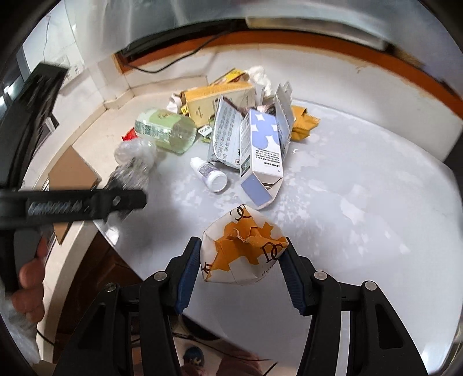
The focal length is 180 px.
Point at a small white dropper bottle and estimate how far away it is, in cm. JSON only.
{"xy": [210, 173], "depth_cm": 20.6}
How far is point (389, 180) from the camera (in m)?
0.195
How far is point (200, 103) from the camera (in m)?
0.253
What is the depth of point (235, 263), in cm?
10.2
